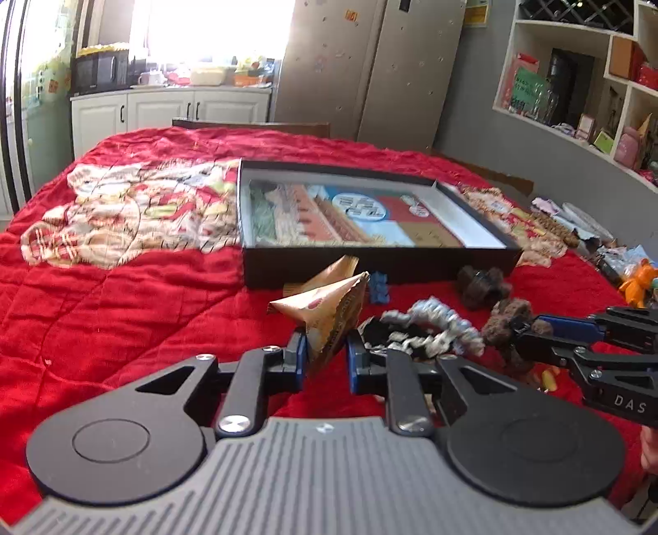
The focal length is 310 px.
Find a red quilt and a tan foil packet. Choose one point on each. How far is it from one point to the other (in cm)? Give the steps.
Red quilt: at (85, 329), depth ≈ 17.0 cm
Tan foil packet: at (344, 268), depth ≈ 21.9 cm
Gap across the image ≈ 19.5 cm
Depth gap = 21.9 - 17.0 = 4.9 cm
Distance = √(gap across the image² + depth gap²) = √(19.5² + 4.9²) = 20.1 cm
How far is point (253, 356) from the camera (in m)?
0.097
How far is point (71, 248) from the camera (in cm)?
23.2
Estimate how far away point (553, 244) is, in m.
0.474
